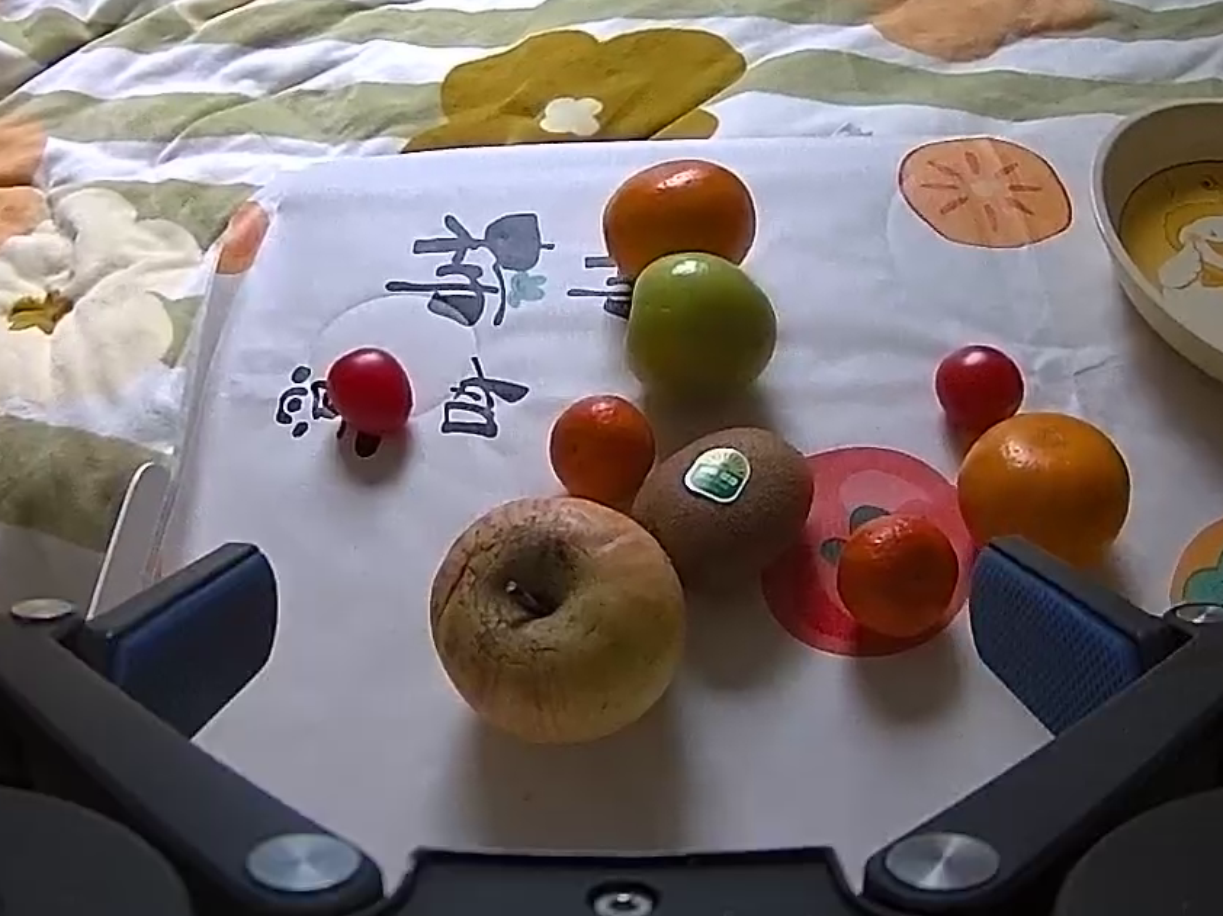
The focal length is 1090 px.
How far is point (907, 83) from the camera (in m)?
0.885
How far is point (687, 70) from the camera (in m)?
0.902
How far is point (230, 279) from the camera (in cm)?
47.3
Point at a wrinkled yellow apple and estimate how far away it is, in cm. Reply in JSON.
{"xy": [558, 619], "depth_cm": 29.1}
